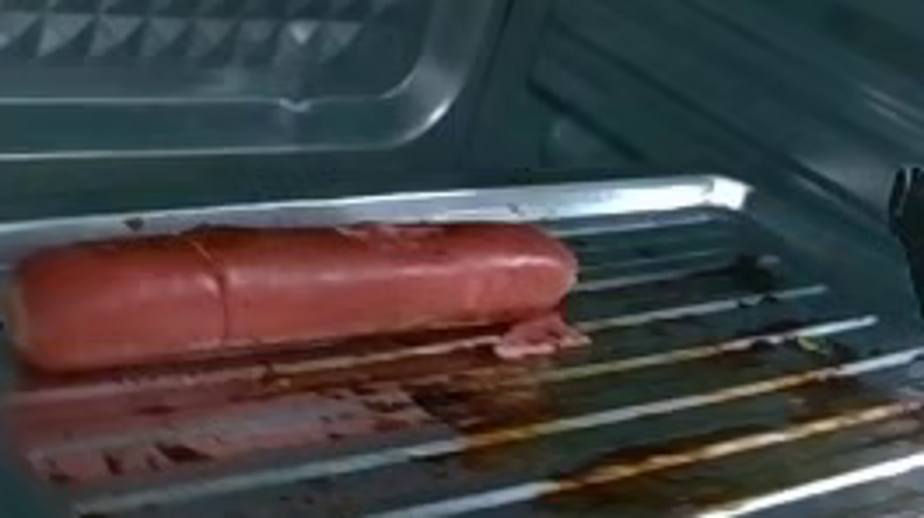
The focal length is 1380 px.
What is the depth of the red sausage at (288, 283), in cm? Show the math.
True span ≈ 2.2 cm
Opposite edges: (282, 227), (295, 342)
Span in the image = √((295 - 282)² + (342 - 227)²) = 116 px
Distance from the camera = focal length · true span / span in the image = 1380 · 2.2 / 116 = 26.2 cm
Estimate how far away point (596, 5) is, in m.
0.420
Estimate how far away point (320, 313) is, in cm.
25.0
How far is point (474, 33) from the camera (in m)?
0.427
